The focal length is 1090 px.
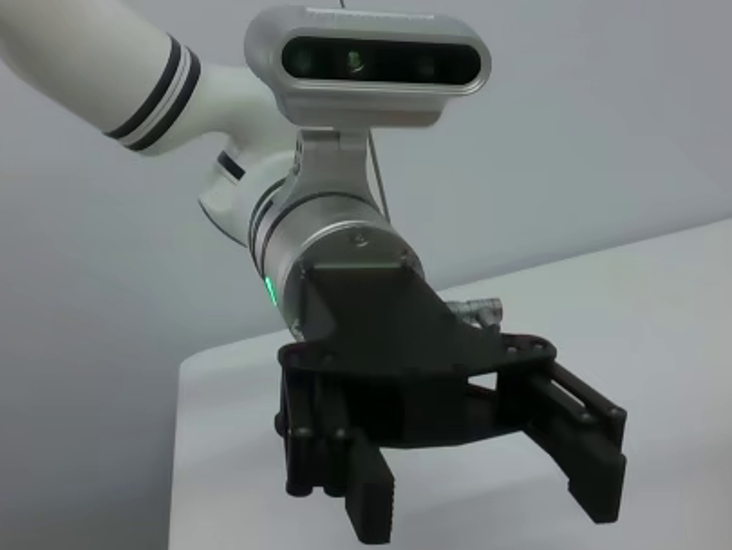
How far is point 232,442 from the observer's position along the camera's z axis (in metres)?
0.678

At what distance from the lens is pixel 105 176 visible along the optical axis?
0.850 m

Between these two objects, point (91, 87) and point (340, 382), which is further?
point (91, 87)

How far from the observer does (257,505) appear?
582mm

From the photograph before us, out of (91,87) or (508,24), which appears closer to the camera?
(91,87)

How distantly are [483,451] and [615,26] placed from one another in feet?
1.438

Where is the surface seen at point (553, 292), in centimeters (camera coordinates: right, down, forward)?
(14.1, 1.3, 82.1)

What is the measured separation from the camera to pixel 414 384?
362 mm

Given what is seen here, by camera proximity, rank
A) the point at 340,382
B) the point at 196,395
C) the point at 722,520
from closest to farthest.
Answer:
the point at 340,382, the point at 722,520, the point at 196,395

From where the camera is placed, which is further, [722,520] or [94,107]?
[94,107]

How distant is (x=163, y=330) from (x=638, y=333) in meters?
0.383

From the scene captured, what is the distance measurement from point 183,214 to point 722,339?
422 millimetres

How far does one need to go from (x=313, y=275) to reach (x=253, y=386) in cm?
33.6

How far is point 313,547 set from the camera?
1.732 ft

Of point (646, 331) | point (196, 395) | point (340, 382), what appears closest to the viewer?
point (340, 382)

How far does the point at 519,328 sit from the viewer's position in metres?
0.757

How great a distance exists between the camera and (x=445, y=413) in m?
0.370

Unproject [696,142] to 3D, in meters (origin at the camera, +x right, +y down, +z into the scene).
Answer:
(0.276, -0.111, 0.908)

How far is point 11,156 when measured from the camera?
0.839 m

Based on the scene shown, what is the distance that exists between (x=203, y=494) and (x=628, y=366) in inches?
10.10

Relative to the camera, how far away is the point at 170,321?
882 mm

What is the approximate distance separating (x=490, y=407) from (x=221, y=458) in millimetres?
310

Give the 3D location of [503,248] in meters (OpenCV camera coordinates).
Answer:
(0.114, -0.022, 0.905)
